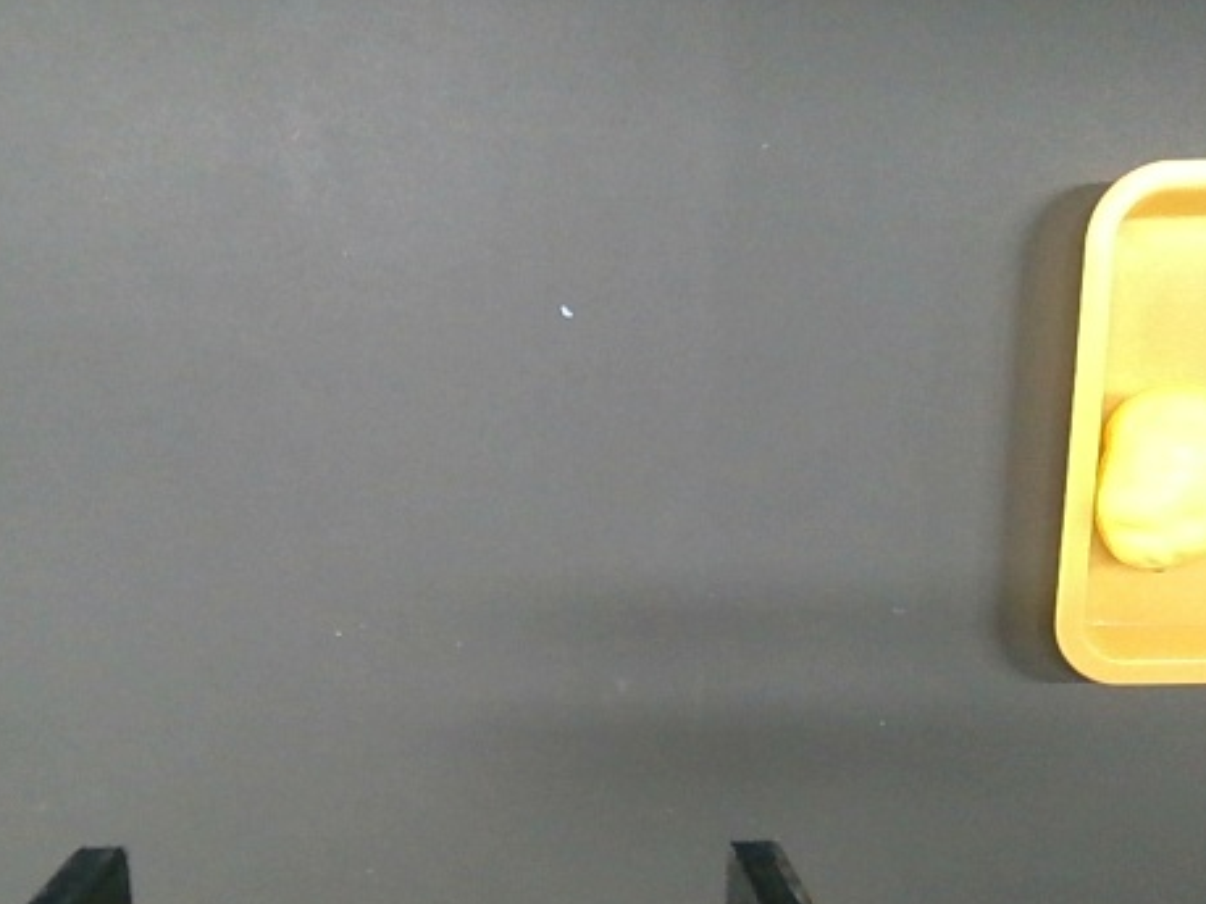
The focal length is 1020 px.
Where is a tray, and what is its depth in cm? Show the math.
Pixel: (1204, 250)
Edge pixels: (1192, 161), (1192, 681)
Size in pixels = 681 - 161 = 520 px
Physical size: about 26.5 cm
Distance = focal length * physical size / size in pixels = 1020 * 26.5 / 520 = 52.0 cm
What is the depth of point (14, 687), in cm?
58.1
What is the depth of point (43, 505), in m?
0.560
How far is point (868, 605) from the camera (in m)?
0.557
